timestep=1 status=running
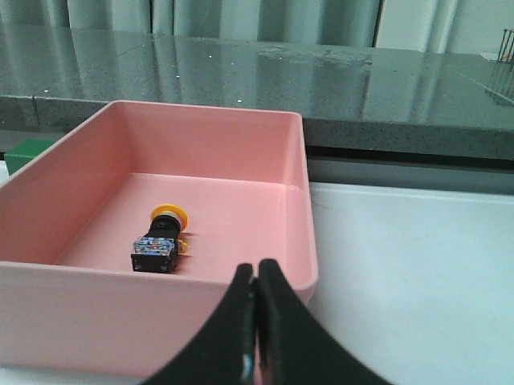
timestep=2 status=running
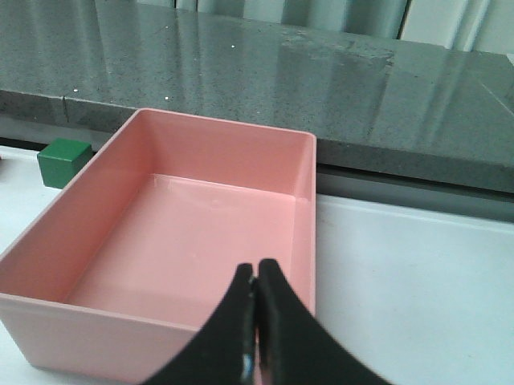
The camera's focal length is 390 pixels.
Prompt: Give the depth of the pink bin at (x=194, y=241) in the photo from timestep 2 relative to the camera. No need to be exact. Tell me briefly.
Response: Approximately 48 centimetres.

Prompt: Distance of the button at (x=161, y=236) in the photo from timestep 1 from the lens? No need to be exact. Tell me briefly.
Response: The depth is 38 centimetres.

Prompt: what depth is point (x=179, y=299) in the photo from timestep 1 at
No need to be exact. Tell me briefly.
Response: I'd estimate 23 centimetres.

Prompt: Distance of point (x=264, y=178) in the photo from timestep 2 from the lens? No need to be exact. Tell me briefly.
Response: Close to 57 centimetres.

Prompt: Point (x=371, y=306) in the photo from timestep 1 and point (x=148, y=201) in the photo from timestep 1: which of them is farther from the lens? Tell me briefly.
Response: That's point (x=148, y=201) in the photo from timestep 1.

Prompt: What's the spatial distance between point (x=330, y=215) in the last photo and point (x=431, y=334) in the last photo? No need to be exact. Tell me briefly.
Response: Around 20 centimetres, point to point.

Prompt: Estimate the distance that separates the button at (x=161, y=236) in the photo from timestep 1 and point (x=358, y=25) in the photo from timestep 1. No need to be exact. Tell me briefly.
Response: Estimated: 92 centimetres.

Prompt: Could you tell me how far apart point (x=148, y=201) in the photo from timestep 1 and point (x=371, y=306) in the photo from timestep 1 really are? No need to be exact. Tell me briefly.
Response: I get 28 centimetres.

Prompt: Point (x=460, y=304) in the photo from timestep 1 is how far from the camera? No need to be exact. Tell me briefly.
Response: Point (x=460, y=304) in the photo from timestep 1 sits about 36 centimetres away.

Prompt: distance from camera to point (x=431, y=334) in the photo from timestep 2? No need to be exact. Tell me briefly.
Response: 41 centimetres or so.

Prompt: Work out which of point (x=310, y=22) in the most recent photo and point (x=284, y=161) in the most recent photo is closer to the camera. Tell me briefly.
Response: point (x=284, y=161) in the most recent photo

